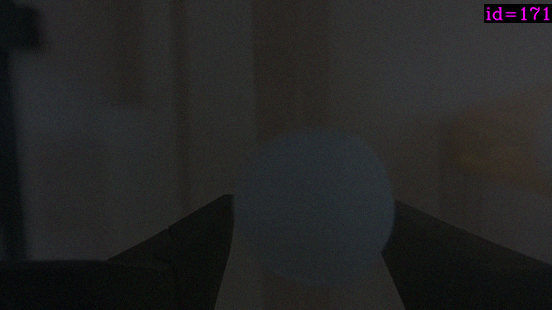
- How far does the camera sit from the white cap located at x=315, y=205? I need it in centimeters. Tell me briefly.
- Somewhere near 8.5 cm.
